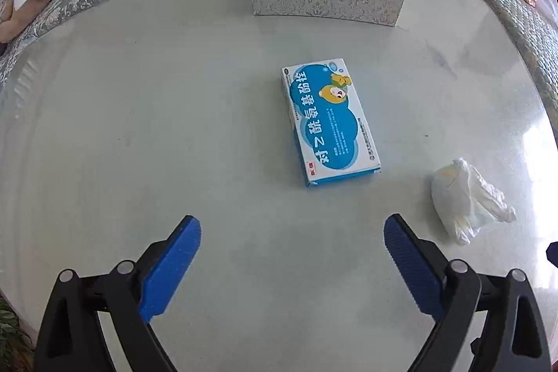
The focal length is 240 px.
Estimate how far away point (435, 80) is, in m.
0.235
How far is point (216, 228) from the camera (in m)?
0.186
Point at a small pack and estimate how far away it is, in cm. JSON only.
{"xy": [330, 127], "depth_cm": 19.3}
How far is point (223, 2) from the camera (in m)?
0.288
